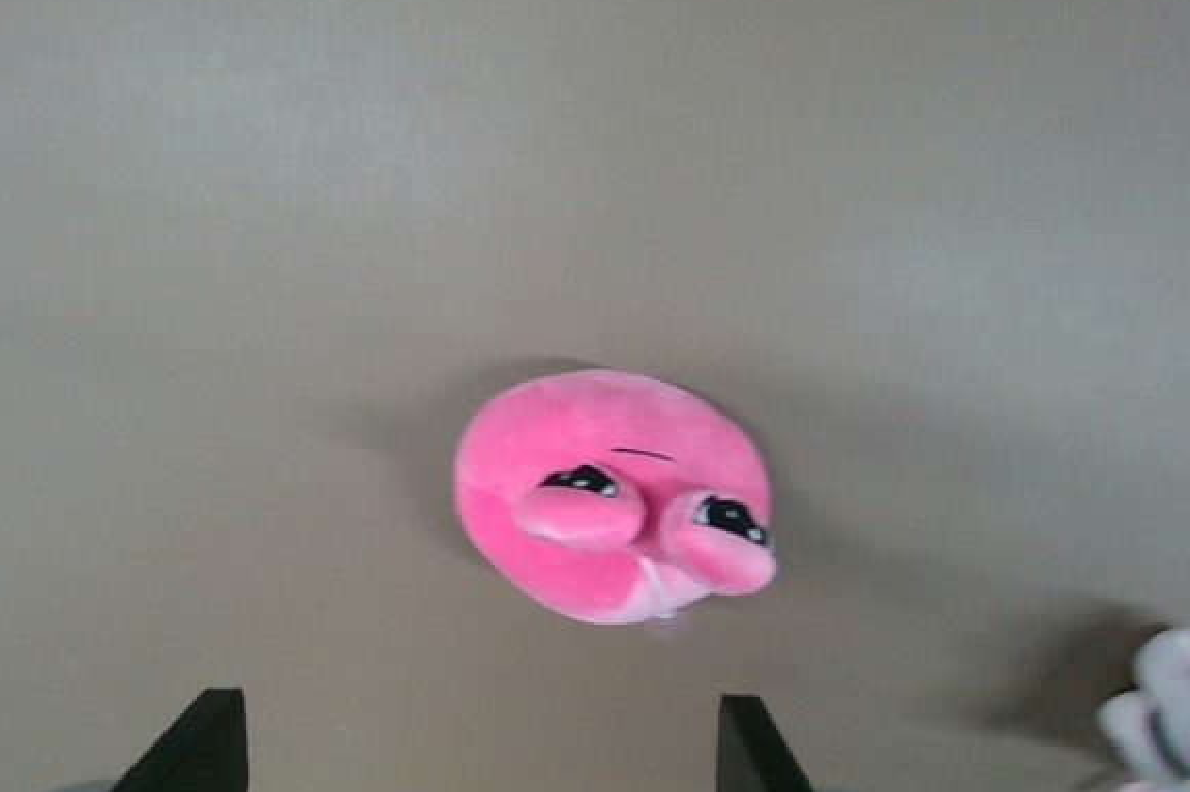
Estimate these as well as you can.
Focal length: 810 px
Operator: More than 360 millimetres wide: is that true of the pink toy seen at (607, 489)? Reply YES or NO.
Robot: NO
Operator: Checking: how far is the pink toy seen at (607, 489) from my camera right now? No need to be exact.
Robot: 39 centimetres
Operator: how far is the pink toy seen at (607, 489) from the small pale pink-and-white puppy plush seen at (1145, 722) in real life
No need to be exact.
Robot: 46 centimetres
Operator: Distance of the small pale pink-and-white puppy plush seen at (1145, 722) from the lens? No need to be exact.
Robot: 55 centimetres
